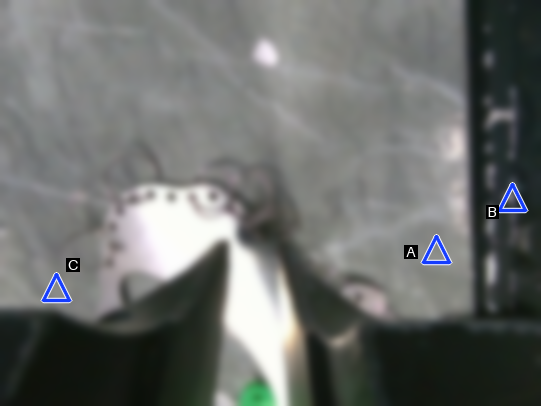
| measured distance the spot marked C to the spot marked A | 0.19 metres. |
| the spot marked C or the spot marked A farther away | The spot marked C. |
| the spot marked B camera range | 0.14 metres. |
